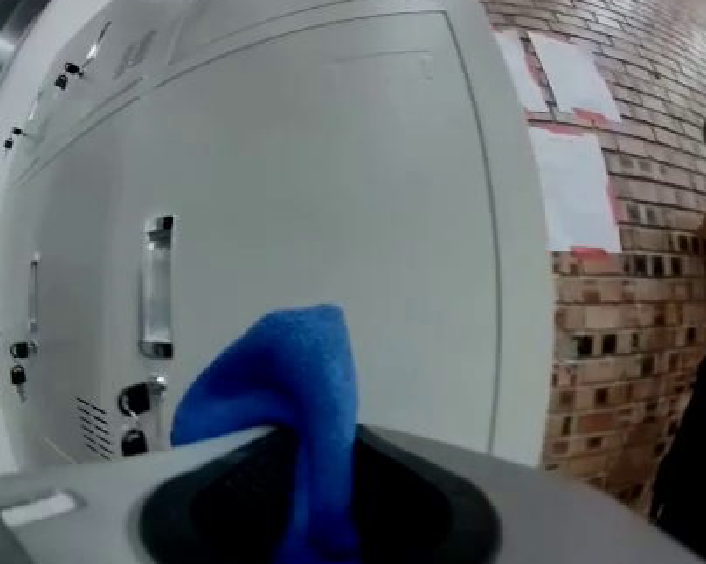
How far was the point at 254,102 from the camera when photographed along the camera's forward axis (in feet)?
0.553

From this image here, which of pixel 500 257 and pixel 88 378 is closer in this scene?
pixel 500 257

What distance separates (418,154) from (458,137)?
0.026 metres

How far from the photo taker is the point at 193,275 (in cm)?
17.1

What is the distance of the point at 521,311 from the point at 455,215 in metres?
0.062

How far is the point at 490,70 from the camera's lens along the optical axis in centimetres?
13.8

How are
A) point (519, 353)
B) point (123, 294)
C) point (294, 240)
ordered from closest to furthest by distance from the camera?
point (519, 353) → point (294, 240) → point (123, 294)

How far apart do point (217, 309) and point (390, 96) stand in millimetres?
181

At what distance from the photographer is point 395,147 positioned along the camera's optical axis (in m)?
0.147

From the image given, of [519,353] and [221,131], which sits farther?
[221,131]

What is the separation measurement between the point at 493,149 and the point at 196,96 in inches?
9.27

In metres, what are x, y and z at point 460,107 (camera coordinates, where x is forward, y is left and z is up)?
(0.141, -0.066, 0.105)

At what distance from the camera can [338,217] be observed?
15.5cm

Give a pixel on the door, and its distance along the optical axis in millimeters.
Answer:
(322,198), 158 millimeters

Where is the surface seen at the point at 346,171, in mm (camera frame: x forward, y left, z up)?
(154, 3, 67)

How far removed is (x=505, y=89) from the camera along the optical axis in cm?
13.6

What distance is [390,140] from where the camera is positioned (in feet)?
0.484

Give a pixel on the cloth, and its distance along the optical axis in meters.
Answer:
(289,393), 0.099 meters

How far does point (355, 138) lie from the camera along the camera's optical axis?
152mm
